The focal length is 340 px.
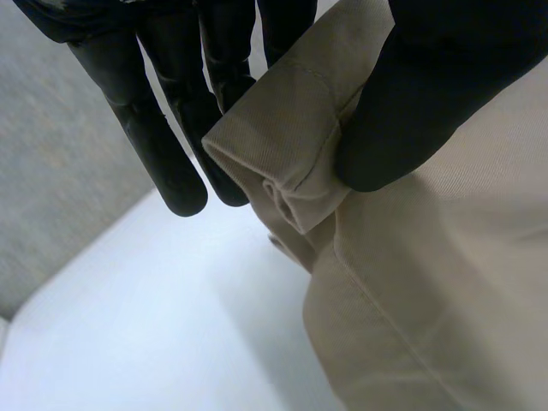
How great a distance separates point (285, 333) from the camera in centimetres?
26.1

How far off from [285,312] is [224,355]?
2.41 inches

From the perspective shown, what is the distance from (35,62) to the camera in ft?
1.63

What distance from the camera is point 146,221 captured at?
55.2cm

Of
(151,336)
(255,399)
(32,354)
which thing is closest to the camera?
(255,399)

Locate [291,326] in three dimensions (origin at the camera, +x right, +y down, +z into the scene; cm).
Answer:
(1.3, 9.3, 26.4)

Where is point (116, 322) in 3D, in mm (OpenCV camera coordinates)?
(-188, 135, 396)

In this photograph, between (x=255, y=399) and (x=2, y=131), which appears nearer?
(x=255, y=399)

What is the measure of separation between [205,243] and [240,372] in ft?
0.61

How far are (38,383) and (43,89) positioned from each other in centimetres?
41.4

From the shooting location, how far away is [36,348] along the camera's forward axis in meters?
0.46

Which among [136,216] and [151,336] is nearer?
[151,336]

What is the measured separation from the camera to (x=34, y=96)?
20.00 inches

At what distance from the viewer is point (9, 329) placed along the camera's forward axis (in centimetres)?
55.2

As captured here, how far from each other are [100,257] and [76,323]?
0.13m

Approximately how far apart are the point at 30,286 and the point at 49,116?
30.1 centimetres

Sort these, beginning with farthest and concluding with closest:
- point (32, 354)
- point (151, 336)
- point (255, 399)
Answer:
point (32, 354)
point (151, 336)
point (255, 399)

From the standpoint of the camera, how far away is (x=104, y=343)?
379 mm

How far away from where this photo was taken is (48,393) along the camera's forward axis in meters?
0.37

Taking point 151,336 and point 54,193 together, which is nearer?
point 151,336

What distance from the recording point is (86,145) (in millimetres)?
563

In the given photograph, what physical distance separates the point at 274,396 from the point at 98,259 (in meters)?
0.44

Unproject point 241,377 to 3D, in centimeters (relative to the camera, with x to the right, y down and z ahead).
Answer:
(-2.6, 12.8, 25.3)
